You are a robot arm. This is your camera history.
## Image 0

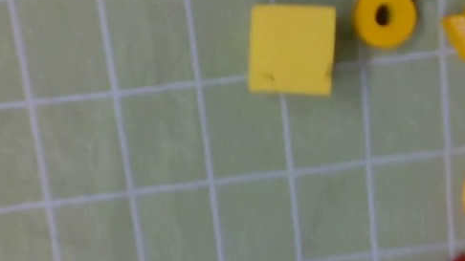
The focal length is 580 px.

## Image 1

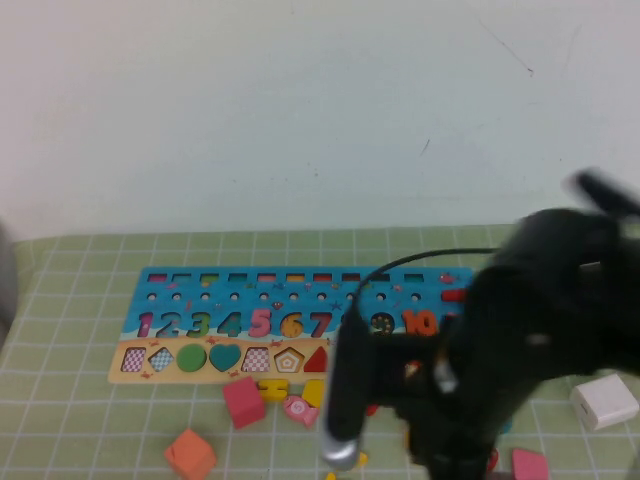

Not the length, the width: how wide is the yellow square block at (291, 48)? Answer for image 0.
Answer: approx. 3.8 cm
